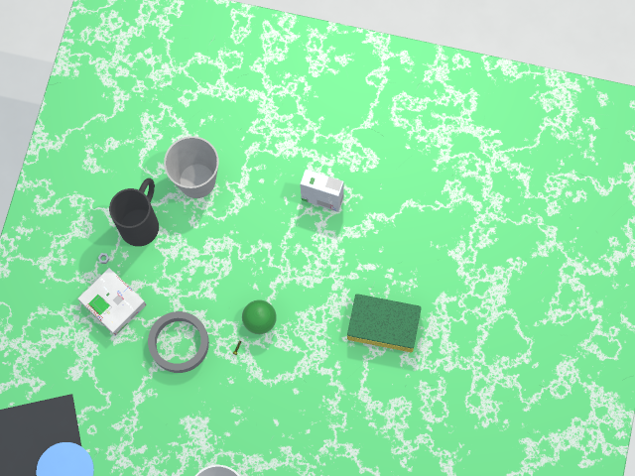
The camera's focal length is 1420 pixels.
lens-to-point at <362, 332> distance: 2.3 m
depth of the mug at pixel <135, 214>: 2.4 m
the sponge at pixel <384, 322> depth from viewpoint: 2.3 m
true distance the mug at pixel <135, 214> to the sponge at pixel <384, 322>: 0.5 m
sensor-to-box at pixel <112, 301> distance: 2.3 m
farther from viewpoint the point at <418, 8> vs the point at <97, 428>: the point at <418, 8>
